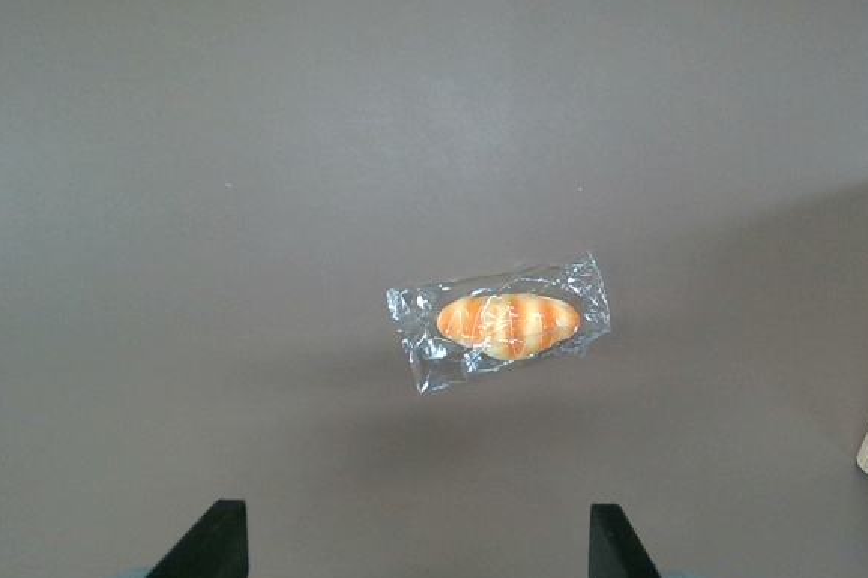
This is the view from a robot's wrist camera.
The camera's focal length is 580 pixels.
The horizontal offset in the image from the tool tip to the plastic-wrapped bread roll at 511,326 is 61 mm to the right.
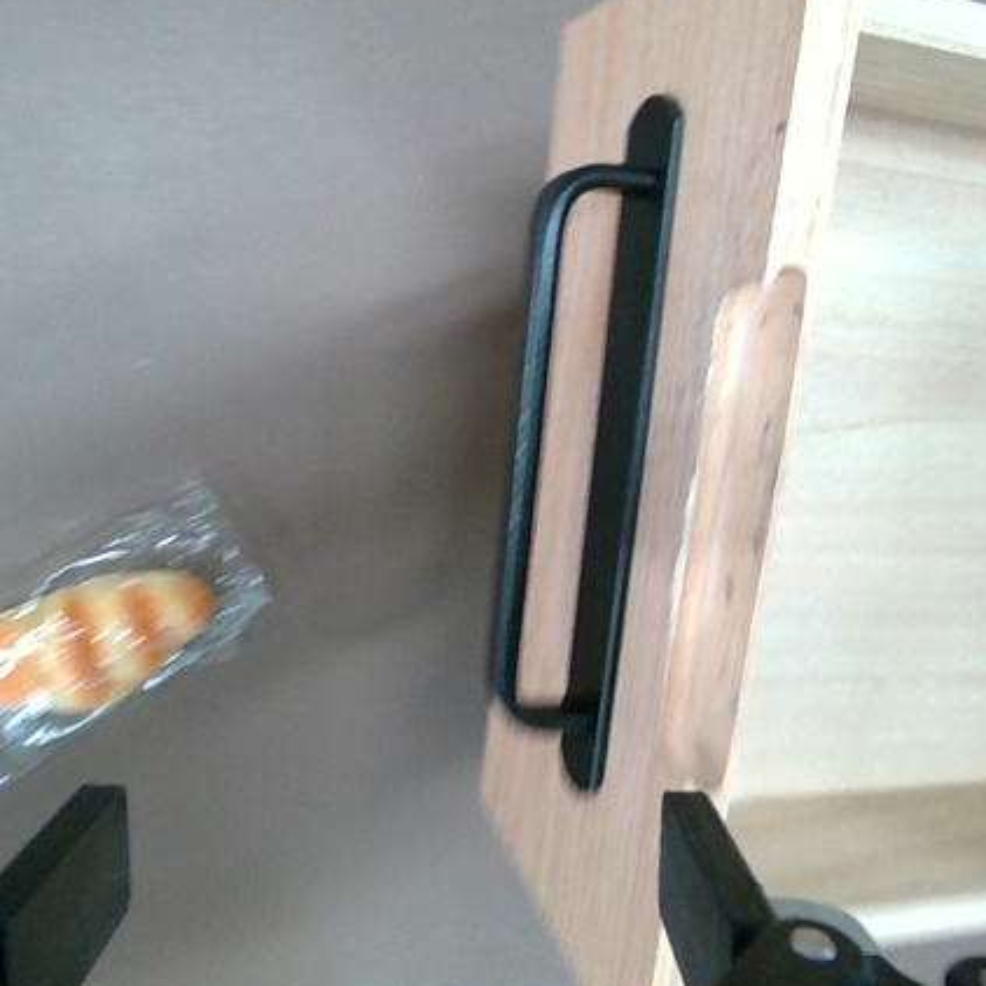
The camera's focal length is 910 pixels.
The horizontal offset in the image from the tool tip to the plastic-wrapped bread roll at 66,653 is 169 mm to the left.
